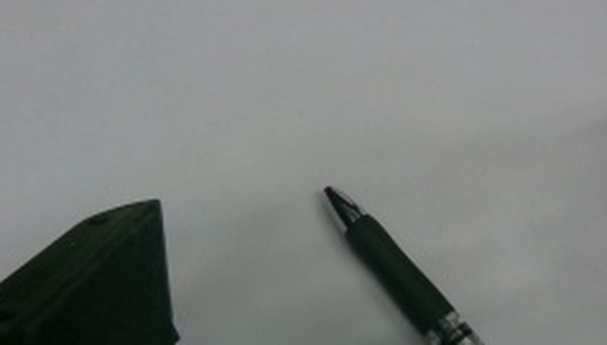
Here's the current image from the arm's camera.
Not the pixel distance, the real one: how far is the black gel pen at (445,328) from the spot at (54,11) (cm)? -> About 18.6 centimetres apart.
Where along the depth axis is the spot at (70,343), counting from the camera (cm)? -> The depth is 7.0 centimetres.
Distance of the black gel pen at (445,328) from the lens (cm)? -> Looks like 15.1 centimetres.
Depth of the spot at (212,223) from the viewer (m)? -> It's about 0.177 metres away.
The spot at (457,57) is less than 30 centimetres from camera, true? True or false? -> true
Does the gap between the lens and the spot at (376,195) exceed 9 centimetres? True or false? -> true
